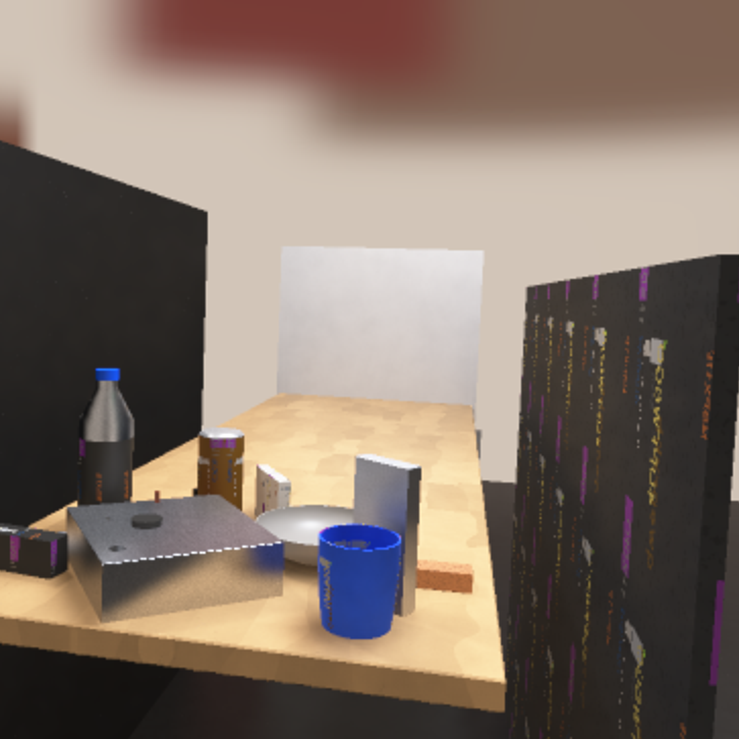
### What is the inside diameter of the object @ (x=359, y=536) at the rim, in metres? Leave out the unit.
0.077

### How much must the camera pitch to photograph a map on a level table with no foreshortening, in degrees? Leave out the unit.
85

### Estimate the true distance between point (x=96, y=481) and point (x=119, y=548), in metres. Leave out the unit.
0.195

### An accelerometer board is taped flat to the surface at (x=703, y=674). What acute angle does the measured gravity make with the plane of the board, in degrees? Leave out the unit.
0

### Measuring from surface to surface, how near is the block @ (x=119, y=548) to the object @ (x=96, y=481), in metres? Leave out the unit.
0.028

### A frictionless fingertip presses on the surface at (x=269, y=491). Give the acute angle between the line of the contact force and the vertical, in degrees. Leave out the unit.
90

